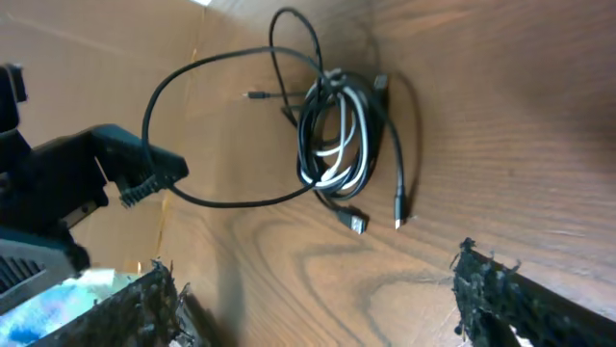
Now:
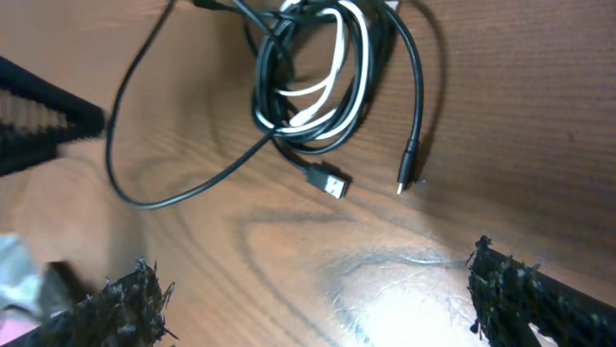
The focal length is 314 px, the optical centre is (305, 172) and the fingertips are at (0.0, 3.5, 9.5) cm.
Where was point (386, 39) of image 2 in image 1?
[381, 108]
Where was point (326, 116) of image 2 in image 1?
[346, 170]
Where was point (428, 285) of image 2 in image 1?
[426, 298]
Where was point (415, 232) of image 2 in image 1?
[414, 257]
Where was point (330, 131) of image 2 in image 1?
[350, 181]
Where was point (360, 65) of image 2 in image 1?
[360, 132]
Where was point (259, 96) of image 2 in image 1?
[301, 159]
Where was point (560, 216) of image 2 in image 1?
[510, 236]
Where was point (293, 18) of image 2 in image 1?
[314, 102]
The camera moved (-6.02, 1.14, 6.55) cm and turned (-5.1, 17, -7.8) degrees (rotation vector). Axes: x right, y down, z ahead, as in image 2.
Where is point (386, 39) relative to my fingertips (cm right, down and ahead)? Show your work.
Same point in image 1: (381, 108)
Lens distortion: small
Without the rotation = (381, 108) rotated by (5.1, -17, 7.8) degrees = (297, 85)
Shift in x = 297 - 386 = -89 px
Pixels from centre = 297 - 305 = -8 px
Depth = (focal length * move right - pixels from centre * move ahead) / shift = (314 * (-6.02) - (-8) * 6.55) / (-89) = (-1890.28 - (-52.4)) / (-89) = -1837.88 / (-89) = 20.7 cm
Right of the camera = (x - centre x) * depth / focal length = (386 - 305) * 20.7 / 314 = 5.3 cm
Down from the camera = (y - centre y) * depth / focal length = (39 - 172) * 20.7 / 314 = -8.8 cm
Offset = (right, down, depth) - fingertips = (5.3, -8.8, 20.7) - (0.0, 3.5, 9.5) = (5.3, -12.3, 11.2) cm
Between the fingers? no
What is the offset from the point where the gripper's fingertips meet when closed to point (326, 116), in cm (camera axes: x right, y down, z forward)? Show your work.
Same point in image 1: (346, 170)
Lens distortion: small
Without the rotation = (346, 170) rotated by (5.1, -17, 7.8) degrees = (254, 141)
Shift in x = 254 - 326 = -72 px
Pixels from centre = 254 - 305 = -51 px
Depth = (focal length * move right - pixels from centre * move ahead) / shift = (314 * (-6.02) - (-51) * 6.55) / (-72) = (-1890.28 - (-334.05)) / (-72) = -1556.23 / (-72) = 21.6 cm
Right of the camera = (x - centre x) * depth / focal length = (326 - 305) * 21.6 / 314 = 1.4 cm
Down from the camera = (y - centre y) * depth / focal length = (116 - 172) * 21.6 / 314 = -3.9 cm
Offset = (right, down, depth) - fingertips = (1.4, -3.9, 21.6) - (0.0, 3.5, 9.5) = (1.4, -7.4, 12.1) cm
Between the fingers? no
